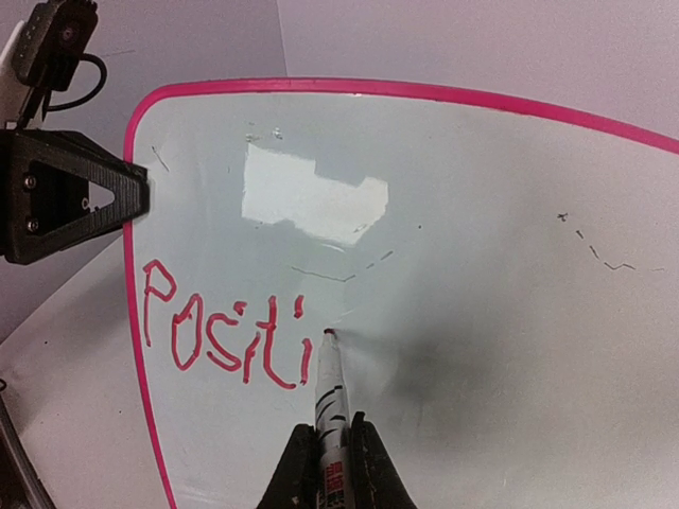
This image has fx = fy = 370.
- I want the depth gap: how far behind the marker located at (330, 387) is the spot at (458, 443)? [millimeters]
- Something like 37 millimetres.
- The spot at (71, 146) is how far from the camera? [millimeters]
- It's 139 millimetres away.
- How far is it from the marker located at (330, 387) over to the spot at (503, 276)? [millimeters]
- Straight line: 75 millimetres.
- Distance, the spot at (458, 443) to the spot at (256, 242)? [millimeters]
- They're about 126 millimetres apart.
